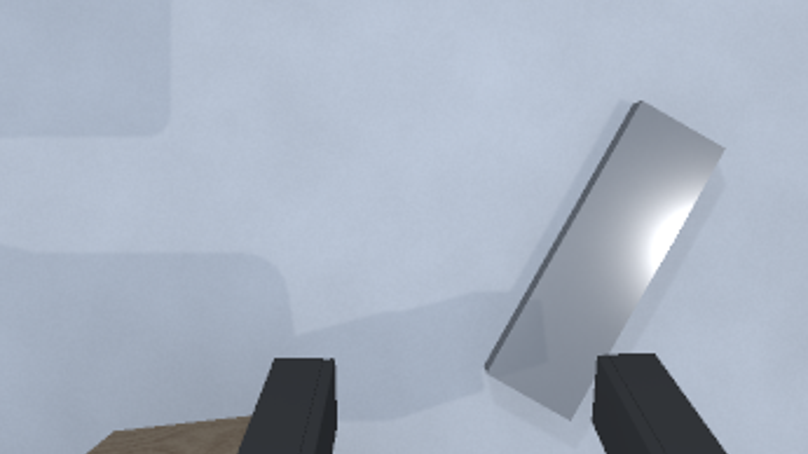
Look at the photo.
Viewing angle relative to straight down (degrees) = 5
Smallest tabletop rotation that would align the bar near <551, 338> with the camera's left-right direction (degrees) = 60
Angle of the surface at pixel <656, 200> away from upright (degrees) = 90
